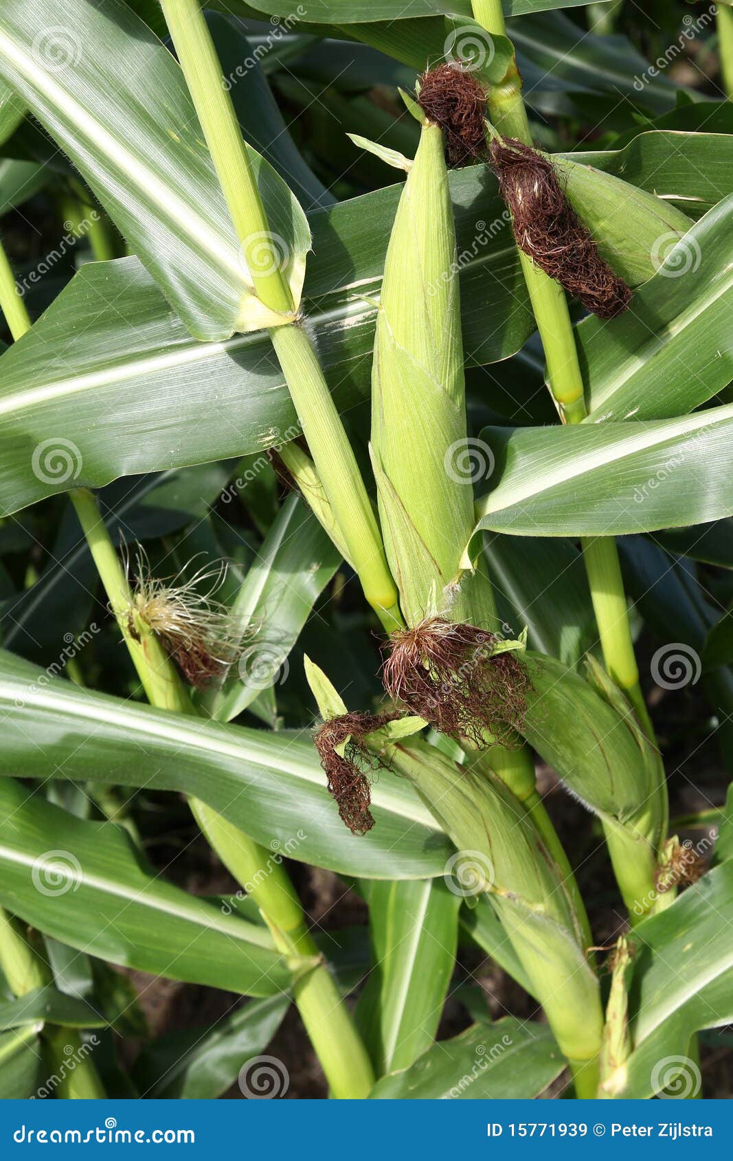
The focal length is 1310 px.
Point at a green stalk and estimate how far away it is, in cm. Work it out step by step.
Pixel: (235, 842)
Endpoints: (72, 494), (365, 1093)
Apparent size = sqrt((365 - 72)^2 + (1093 - 494)^2) = 667 px
Actual size ≈ 39.8 cm
Distance from the camera = focal length * actual size / apparent size = 1310 * 39.8 / 667 = 78.2 cm
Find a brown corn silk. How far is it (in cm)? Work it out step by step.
Pixel: (554, 228)
Endpoints: (496, 142), (615, 316)
Apparent size = sqrt((615 - 496)^2 + (316 - 142)^2) = 211 px
Actual size ≈ 10.2 cm
Distance from the camera = focal length * actual size / apparent size = 1310 * 10.2 / 211 = 63.3 cm
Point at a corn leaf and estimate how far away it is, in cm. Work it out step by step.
Pixel: (274, 605)
Endpoints: (230, 718), (312, 514)
Apparent size = sqrt((312 - 230)^2 + (718 - 514)^2) = 220 px
Actual size ≈ 13.4 cm
Distance from the camera = focal length * actual size / apparent size = 1310 * 13.4 / 220 = 79.8 cm
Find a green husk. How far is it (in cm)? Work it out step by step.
Pixel: (423, 400)
Endpoints: (423, 124), (426, 615)
Apparent size = sqrt((426 - 423)^2 + (615 - 124)^2) = 491 px
Actual size ≈ 23.3 cm
Distance from the camera = focal length * actual size / apparent size = 1310 * 23.3 / 491 = 62.2 cm
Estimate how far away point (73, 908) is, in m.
0.77
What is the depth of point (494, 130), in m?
0.63
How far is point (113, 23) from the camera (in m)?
0.66
